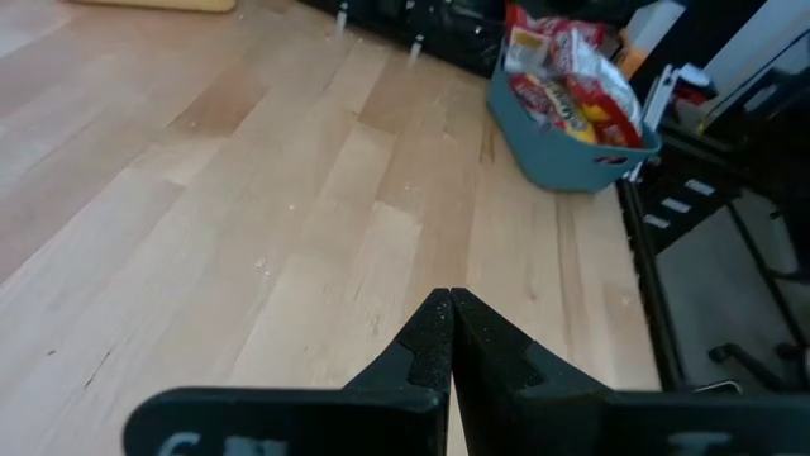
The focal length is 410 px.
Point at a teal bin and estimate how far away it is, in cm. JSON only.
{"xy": [563, 164], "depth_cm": 43.6}
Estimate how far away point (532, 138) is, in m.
0.450
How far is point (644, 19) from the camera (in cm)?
52.1
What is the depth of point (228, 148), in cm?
35.4
